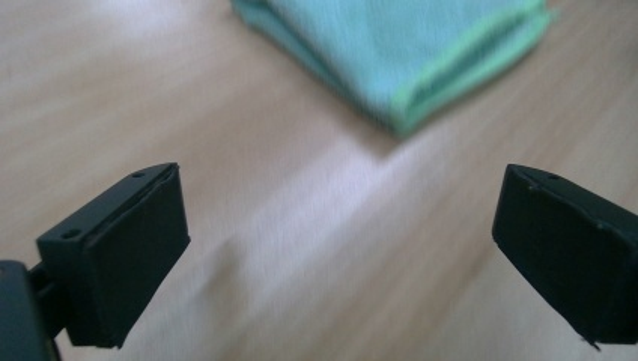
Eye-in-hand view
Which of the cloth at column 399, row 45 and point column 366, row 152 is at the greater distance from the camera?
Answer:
cloth at column 399, row 45
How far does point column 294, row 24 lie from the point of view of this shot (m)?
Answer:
0.162
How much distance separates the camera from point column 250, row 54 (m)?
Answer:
0.163
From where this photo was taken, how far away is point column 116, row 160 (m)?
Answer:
0.136
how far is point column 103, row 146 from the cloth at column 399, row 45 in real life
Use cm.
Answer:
14.6
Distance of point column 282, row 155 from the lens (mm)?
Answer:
139
